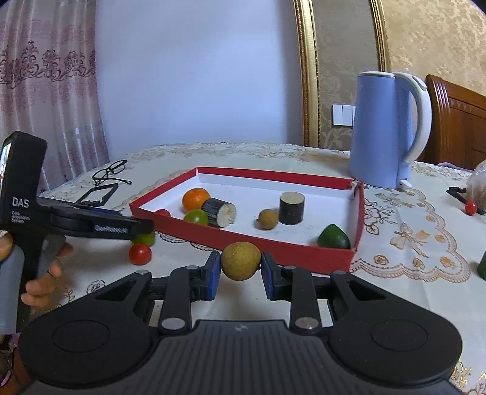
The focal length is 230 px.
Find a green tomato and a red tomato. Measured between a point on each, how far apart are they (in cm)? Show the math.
Green tomato: at (196, 215), depth ≈ 28.4 cm
Red tomato: at (140, 252), depth ≈ 24.4 cm
Gap in the image plane ≈ 7.4 cm
Depth gap = 28.4 - 24.4 = 4.0 cm
Straight-line distance = sqrt(gap in the image plane^2 + depth gap^2) = sqrt(7.4^2 + 4.0^2) = 8.4 cm
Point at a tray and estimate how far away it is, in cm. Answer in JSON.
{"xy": [333, 200], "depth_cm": 34.9}
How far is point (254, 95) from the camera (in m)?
0.992
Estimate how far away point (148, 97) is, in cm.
110.2
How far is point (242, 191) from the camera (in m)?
0.413
